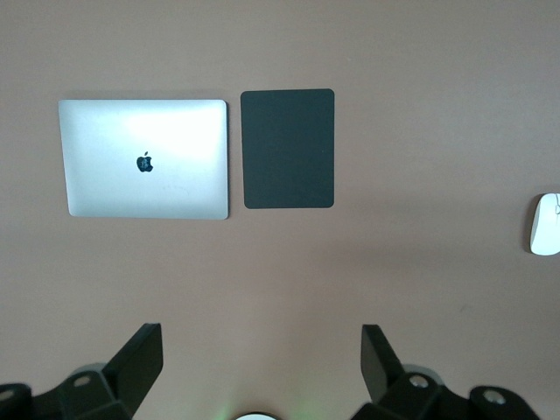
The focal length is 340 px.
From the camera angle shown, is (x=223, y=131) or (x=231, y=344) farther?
(x=231, y=344)

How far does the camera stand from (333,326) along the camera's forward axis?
0.66 metres

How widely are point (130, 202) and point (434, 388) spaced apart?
625 millimetres

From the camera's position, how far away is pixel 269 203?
625 mm

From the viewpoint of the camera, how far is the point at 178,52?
0.58 meters

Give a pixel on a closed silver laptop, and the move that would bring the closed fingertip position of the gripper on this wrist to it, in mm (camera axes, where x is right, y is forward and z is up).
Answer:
(143, 160), offset (-241, 448, 159)

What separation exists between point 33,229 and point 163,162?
0.967 ft

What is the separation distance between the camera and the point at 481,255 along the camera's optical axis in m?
0.63

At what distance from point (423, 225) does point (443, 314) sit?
7.21 inches

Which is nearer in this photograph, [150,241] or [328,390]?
[150,241]

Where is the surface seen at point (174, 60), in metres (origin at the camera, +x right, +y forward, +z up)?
(-0.188, 0.586, 0.266)

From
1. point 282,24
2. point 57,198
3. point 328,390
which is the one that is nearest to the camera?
point 282,24

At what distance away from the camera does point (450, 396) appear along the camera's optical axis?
0.345 ft

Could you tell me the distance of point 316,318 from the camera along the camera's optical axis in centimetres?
66.2

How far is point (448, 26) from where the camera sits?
563 mm

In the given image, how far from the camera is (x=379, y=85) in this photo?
582 millimetres

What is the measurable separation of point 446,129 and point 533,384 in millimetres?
537

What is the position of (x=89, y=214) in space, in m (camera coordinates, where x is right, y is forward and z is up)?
(-0.366, 0.638, -0.002)
